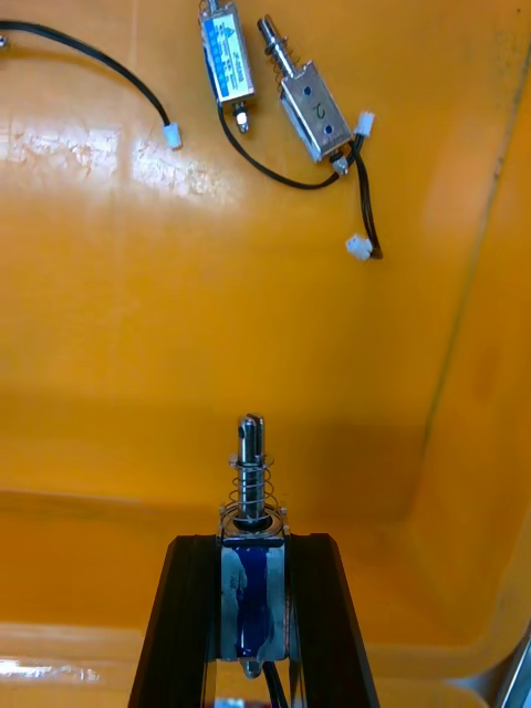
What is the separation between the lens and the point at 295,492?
0.710 feet

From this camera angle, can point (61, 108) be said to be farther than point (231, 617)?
Yes

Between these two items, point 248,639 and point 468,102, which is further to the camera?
point 468,102

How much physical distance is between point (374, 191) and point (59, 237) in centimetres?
13.1

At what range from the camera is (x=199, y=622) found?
77mm

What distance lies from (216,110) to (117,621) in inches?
7.68

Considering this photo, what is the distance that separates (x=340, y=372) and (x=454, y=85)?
0.12 m

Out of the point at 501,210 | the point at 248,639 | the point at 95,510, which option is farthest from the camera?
the point at 95,510

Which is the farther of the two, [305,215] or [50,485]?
[50,485]

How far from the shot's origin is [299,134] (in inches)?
6.69

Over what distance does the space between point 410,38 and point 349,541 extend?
8.62 inches

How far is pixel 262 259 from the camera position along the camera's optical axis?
0.18m

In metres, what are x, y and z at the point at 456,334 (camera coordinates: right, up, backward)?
(0.092, 0.004, -0.197)

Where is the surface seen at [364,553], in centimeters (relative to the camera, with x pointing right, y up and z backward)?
(5.2, -10.0, -20.5)

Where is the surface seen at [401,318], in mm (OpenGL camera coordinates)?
(65, 11, -194)

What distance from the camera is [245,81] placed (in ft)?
0.50

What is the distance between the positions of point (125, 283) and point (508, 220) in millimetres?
159

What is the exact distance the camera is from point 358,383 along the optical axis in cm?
20.2

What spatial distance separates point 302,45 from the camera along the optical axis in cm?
16.2

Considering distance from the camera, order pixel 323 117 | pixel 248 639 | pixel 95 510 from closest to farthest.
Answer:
1. pixel 248 639
2. pixel 323 117
3. pixel 95 510

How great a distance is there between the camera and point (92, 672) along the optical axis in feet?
0.52

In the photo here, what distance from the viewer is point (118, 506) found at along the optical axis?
21.1cm

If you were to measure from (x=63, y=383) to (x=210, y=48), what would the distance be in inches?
5.78
